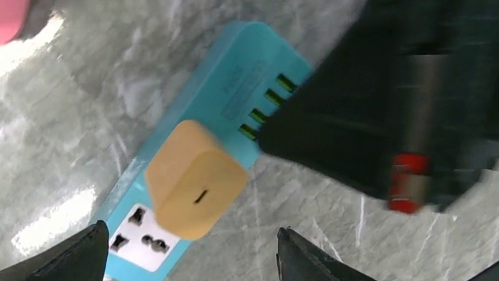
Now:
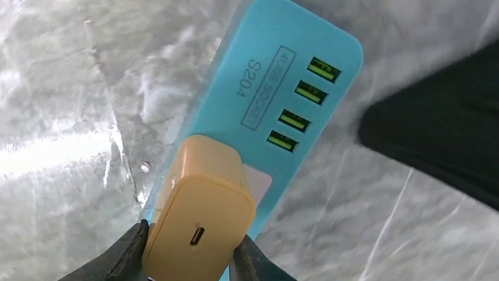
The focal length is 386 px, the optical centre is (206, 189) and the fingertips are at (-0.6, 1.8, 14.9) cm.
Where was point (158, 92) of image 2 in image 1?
[134, 89]
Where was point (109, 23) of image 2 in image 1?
[76, 51]
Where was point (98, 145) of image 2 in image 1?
[105, 151]
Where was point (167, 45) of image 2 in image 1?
[125, 50]
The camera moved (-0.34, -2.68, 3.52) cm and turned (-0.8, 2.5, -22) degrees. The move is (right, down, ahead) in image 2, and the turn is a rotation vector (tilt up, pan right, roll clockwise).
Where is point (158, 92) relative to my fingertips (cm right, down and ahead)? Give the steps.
Same point in image 1: (134, 89)
Lens distortion: small
Without the rotation = (134, 89) rotated by (0.8, -2.5, 22) degrees = (161, 59)
Disparity in y = 59 - 92 = -33 px
Pixels from centre = 59 - 189 = -130 px
Depth = (focal length * move down - pixels from centre * move ahead) / disparity = (386 * (-2.68) - (-130) * 3.52) / (-33) = (-1034.48 - (-457.6)) / (-33) = -576.88 / (-33) = 17.5 cm
Right of the camera = (x - centre x) * depth / focal length = (158 - 206) * 17.5 / 386 = -2.2 cm
Down from the camera = (y - centre y) * depth / focal length = (92 - 189) * 17.5 / 386 = -4.4 cm
Offset = (right, down, depth) - fingertips = (-2.2, -4.4, 17.5) - (-0.6, 1.8, 14.9) = (-1.6, -6.2, 2.6) cm
Between the fingers? no
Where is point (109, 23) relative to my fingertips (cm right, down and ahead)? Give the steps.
Same point in image 1: (76, 51)
Lens distortion: small
Without the rotation = (76, 51) rotated by (0.8, -2.5, 22) degrees = (120, 1)
Disparity in y = 1 - 23 = -22 px
Pixels from centre = 1 - 189 = -188 px
Depth = (focal length * move down - pixels from centre * move ahead) / disparity = (386 * (-2.68) - (-188) * 3.52) / (-22) = (-1034.48 - (-661.76)) / (-22) = -372.72 / (-22) = 16.9 cm
Right of the camera ~ -4.4 cm
Down from the camera ~ -7.4 cm
Offset = (right, down, depth) - fingertips = (-4.4, -7.4, 16.9) - (-0.6, 1.8, 14.9) = (-3.8, -9.2, 2.0) cm
Between the fingers? no
